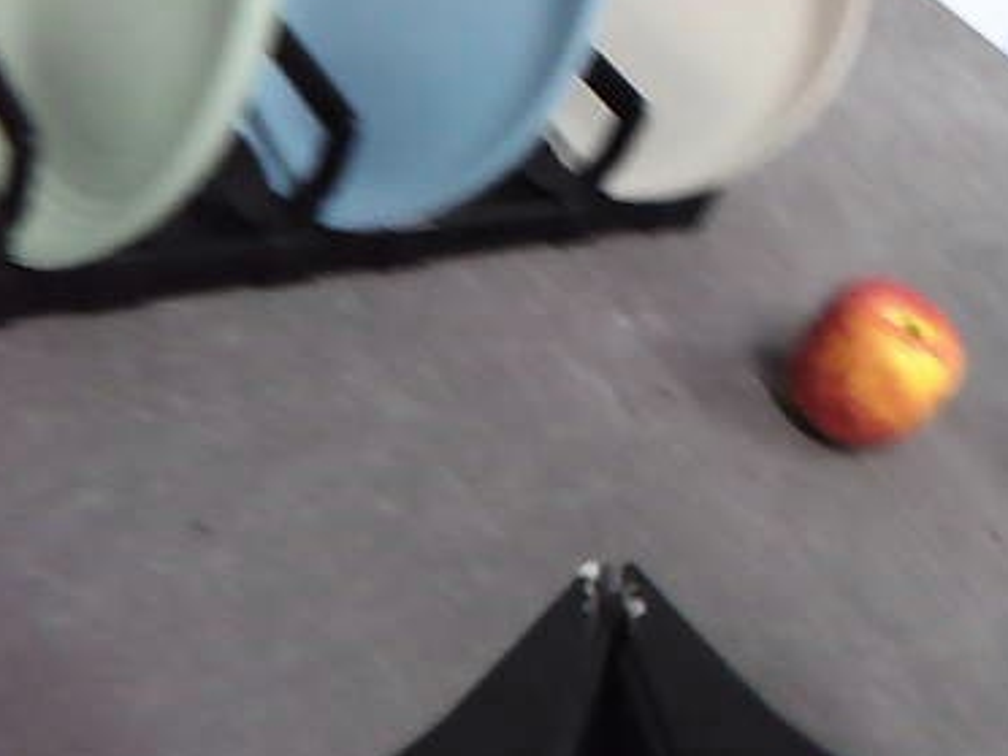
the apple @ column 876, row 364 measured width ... 0.077 m.
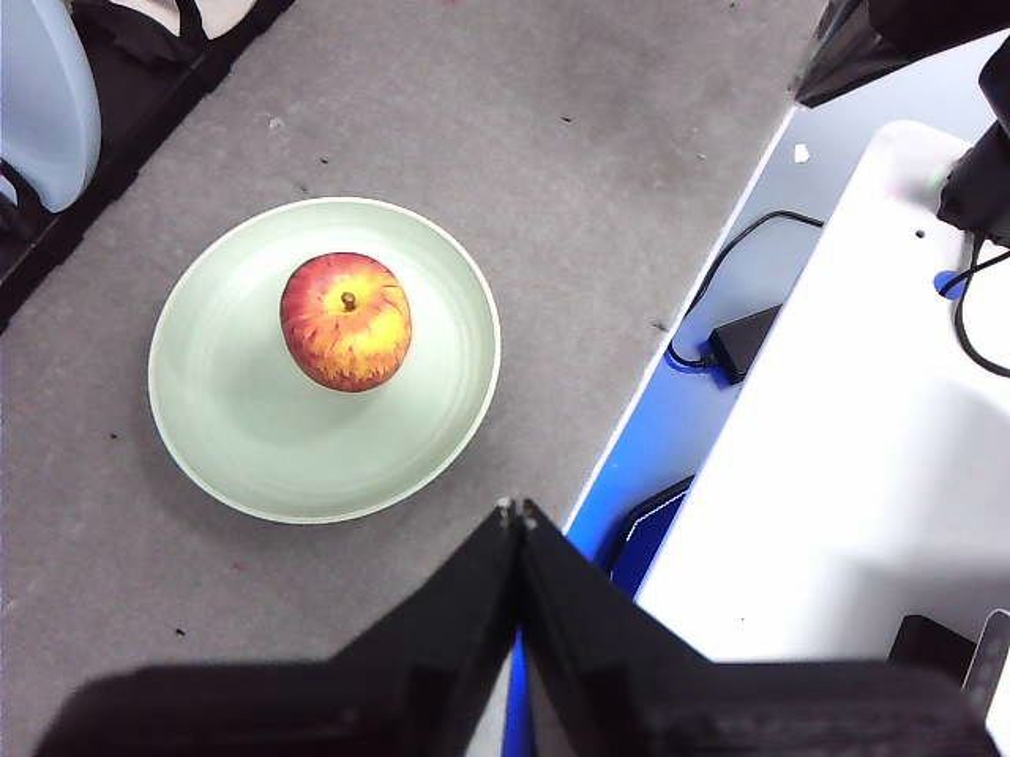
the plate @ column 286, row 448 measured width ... 0.196 m.
